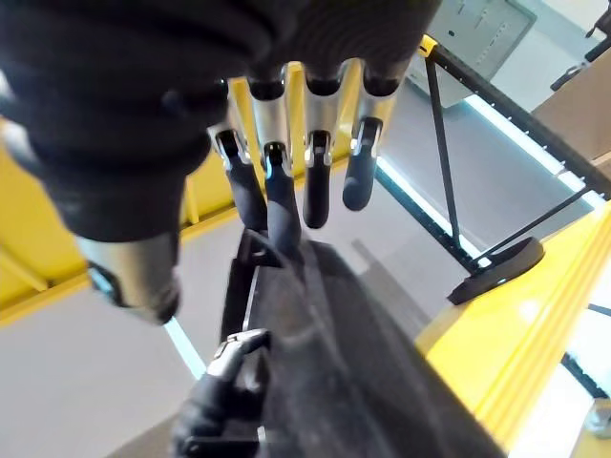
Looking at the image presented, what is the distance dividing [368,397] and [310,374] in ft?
0.11

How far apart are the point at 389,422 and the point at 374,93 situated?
131 mm

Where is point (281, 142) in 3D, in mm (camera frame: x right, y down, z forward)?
(-5, -54, 161)

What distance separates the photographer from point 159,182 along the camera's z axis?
2.68 inches

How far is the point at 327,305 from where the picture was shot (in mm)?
144

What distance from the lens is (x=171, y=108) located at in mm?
58

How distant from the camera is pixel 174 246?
0.347 ft

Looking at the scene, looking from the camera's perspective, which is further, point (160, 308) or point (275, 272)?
point (275, 272)

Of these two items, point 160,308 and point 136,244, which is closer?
point 136,244

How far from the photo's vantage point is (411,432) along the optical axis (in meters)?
0.09

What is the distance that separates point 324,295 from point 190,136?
103mm

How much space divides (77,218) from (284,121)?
10.5 centimetres

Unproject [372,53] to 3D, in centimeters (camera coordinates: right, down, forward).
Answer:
(3.0, -7.0, 11.1)

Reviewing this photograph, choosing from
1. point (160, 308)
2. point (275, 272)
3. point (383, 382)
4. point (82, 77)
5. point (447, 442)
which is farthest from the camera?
point (275, 272)

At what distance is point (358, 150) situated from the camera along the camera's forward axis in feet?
0.53

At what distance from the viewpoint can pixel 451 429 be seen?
0.09 meters

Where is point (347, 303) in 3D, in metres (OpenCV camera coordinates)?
(0.027, 0.028, 0.141)

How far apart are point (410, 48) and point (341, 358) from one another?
0.400 ft

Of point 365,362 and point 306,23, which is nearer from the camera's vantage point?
point 306,23

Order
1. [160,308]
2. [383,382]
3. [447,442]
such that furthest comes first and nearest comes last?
[160,308] → [383,382] → [447,442]

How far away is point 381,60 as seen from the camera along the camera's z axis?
115mm

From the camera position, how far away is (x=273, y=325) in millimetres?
192

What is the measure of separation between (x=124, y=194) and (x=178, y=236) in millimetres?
41
